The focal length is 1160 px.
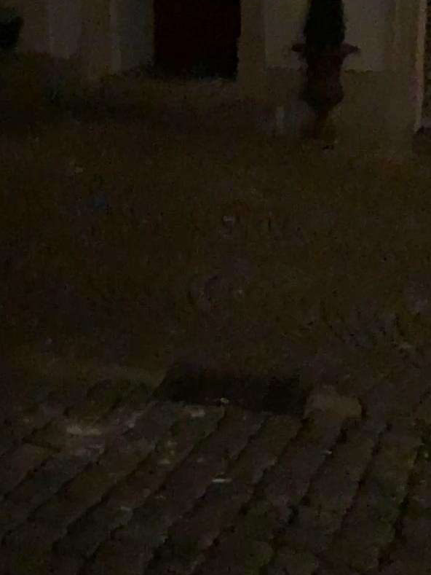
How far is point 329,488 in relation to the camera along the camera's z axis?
3489 millimetres

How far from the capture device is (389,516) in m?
3.32

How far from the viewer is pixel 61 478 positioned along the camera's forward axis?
3.39 meters

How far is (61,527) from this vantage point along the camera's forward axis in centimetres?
308

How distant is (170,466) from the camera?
3.55m
